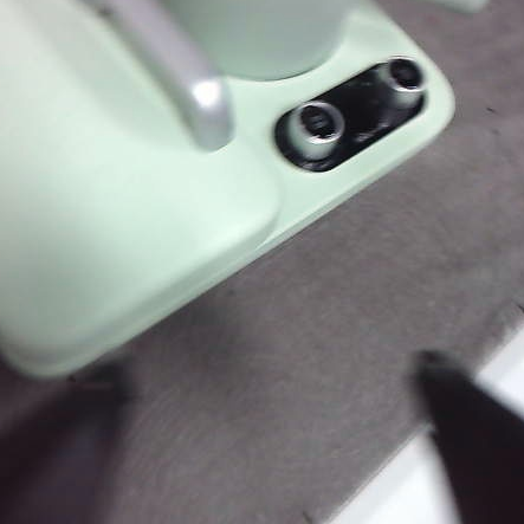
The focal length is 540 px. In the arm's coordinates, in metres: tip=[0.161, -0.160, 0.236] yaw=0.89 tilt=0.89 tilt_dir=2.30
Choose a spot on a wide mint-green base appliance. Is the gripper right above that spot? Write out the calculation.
Wide mint-green base appliance: pixel (60, 213)
Going straight down, the gripper lands at: (206, 475)
Error right in the picture ≈ -0.083 m
Error up in the picture ≈ 0.108 m
Picture right, in the arm's axes = (cos(yaw), sin(yaw)) = (cos(0.89), sin(0.89)) = (0.629, 0.777)
Picture up, in the arm's axes = (-sin(yaw), cos(yaw)) = (-0.777, 0.629)
Move = error right × picture right + error up × picture up = -0.083 × (0.629, 0.777) + 0.108 × (-0.777, 0.629) = (-0.136, 0.003) m
Target = tip + move = (0.161, -0.160) + (-0.136, 0.003) = (0.025, -0.157) m
Distance to move = √((-0.136)² + 0.003²) = 0.136 m
Lined up (within 0.02 m)? 0.136 ≥ 0.02, so no
